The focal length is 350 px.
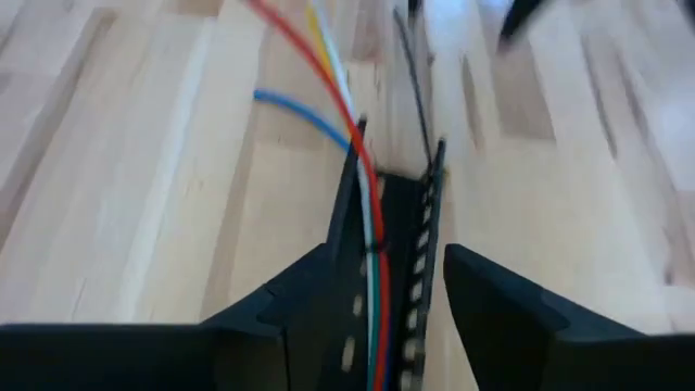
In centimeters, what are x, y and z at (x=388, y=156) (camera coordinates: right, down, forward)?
(2.5, -2.8, 23.8)

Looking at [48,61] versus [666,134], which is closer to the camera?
[48,61]

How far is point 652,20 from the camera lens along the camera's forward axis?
1.167 feet

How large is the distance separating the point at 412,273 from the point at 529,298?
0.13 metres

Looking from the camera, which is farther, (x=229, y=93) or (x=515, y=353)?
(x=229, y=93)

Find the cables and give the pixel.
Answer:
(364, 186)

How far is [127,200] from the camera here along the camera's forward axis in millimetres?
199

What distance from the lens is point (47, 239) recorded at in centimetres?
18.3

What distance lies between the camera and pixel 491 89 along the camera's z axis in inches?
11.04

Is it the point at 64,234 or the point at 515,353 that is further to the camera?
the point at 64,234

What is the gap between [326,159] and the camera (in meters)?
0.23

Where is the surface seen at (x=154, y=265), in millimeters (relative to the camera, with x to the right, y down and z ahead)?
(-104, 35, 186)

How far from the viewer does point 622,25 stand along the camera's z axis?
1.132ft

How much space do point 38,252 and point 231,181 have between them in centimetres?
10.3

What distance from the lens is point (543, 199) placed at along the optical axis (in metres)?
0.24

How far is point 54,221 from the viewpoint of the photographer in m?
0.19

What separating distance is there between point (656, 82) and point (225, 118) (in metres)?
0.37

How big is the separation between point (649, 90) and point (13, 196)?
18.62 inches
